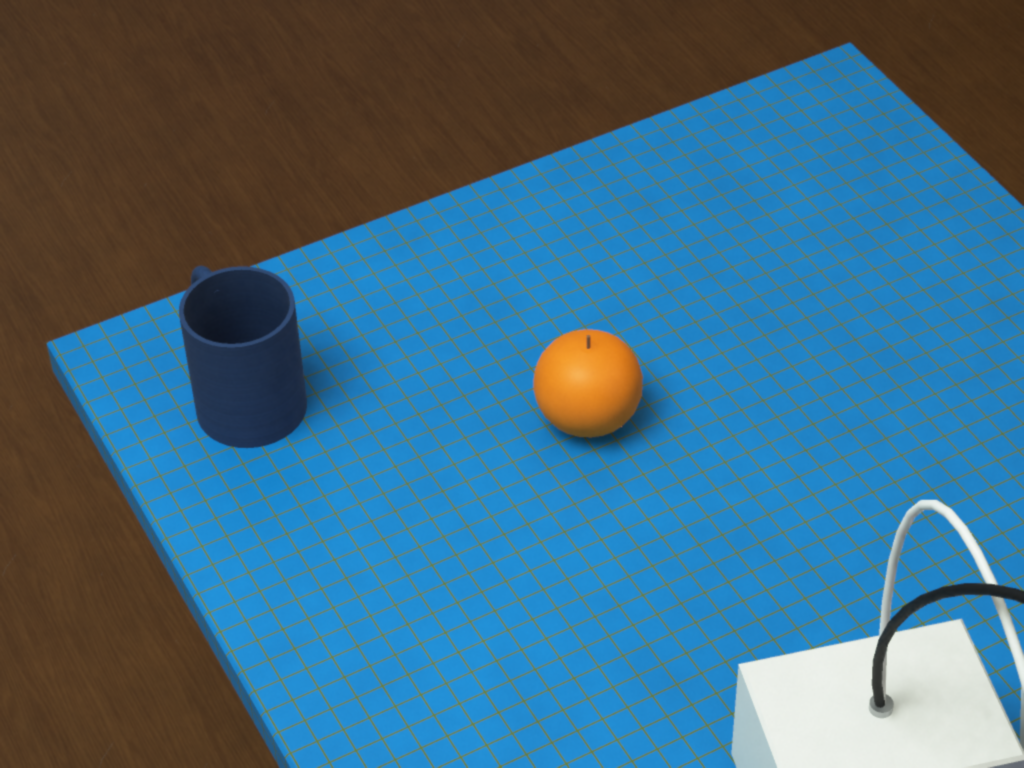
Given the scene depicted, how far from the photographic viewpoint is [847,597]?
1390mm

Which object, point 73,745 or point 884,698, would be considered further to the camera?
point 73,745

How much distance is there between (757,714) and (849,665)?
59 millimetres

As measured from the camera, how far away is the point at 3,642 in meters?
2.223

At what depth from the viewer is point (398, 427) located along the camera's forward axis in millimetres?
1494

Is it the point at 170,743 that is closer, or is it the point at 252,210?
the point at 170,743

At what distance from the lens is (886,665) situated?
3.961ft

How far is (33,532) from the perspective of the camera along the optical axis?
91.26 inches

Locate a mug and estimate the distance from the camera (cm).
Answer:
(248, 374), 143.7 cm

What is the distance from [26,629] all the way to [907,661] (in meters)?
1.198

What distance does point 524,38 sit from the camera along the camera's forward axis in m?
2.850

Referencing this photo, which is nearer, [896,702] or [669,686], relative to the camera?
[896,702]

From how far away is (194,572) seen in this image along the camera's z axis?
1.414 m

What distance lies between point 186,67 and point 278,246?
13.70 inches

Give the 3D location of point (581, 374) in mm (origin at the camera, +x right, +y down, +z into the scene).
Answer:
(43, -6, 1441)

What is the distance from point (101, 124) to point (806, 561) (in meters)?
1.554

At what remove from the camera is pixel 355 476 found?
57.69 inches

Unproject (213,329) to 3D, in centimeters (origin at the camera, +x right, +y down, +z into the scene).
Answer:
(-19.1, -3.5, 149.2)
